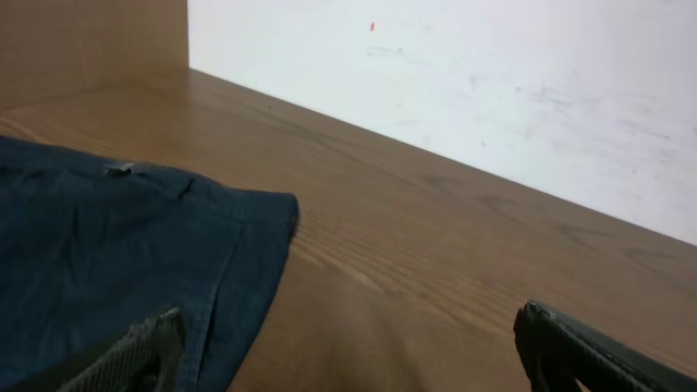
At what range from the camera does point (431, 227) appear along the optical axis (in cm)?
43.6

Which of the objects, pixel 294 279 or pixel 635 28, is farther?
pixel 635 28

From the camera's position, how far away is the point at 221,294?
270 mm

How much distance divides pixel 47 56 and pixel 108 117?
0.112 meters

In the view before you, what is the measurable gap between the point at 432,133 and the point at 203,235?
0.421 m

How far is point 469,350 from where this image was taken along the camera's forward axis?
0.983 feet

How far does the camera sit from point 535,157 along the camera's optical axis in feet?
1.848

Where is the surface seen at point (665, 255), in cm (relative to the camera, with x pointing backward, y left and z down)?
(-49.9, -44.8, 8.4)

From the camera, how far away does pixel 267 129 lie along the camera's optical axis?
562 mm

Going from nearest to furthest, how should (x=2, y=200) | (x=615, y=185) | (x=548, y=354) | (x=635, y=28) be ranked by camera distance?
(x=548, y=354)
(x=2, y=200)
(x=635, y=28)
(x=615, y=185)

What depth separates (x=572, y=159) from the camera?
1.791ft

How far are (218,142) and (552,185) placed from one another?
52.5 cm

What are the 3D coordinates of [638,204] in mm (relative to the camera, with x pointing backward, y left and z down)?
(-544, -446, 12)

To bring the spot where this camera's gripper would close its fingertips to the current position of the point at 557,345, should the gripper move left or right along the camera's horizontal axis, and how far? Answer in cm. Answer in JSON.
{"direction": "right", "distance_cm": 4.6}

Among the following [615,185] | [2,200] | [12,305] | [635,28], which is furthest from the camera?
[615,185]

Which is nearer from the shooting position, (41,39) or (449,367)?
(449,367)

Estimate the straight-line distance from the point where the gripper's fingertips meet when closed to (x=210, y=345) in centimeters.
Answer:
19.2

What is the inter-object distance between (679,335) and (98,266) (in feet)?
1.825

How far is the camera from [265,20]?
62.1 cm

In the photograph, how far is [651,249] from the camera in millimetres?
506

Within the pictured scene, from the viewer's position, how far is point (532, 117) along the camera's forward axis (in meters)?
0.539

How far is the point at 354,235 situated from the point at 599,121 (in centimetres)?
40.6

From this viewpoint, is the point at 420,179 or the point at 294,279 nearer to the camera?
the point at 294,279

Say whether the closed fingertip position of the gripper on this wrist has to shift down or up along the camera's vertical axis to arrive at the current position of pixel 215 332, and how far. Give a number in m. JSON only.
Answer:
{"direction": "down", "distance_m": 0.064}

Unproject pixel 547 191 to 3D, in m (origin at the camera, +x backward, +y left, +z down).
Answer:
(-0.581, -0.323, -0.009)

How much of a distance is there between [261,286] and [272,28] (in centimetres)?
50.3

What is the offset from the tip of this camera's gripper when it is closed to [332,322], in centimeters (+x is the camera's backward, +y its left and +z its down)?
(-19.8, 1.5, 7.1)
